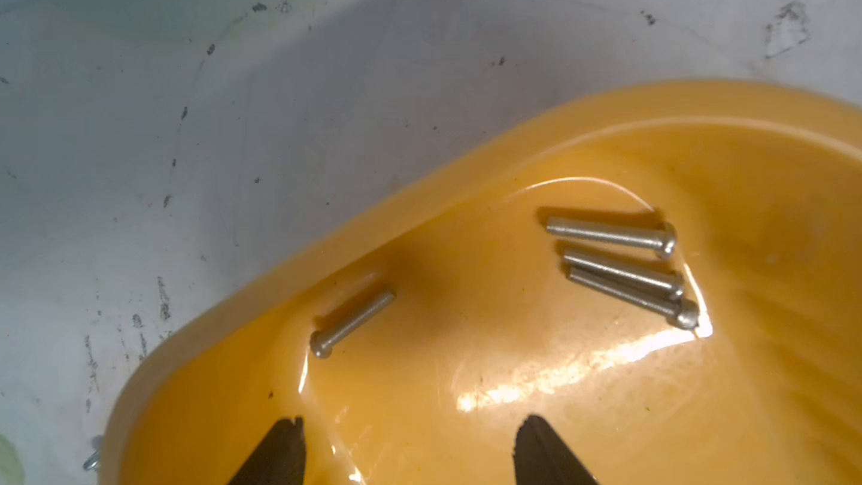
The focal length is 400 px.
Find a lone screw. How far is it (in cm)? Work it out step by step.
Pixel: (351, 323)
Opposite edges: (312, 353), (382, 291)
Size in pixels = √((382 − 312)² + (353 − 291)²) = 94 px
Real size ≈ 3.1 cm
Depth = focal length × real size ÷ size in pixels = 400 × 3.1 ÷ 94 = 13.2 cm
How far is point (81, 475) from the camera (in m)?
0.175
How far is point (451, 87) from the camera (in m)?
0.121
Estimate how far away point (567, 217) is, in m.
0.118
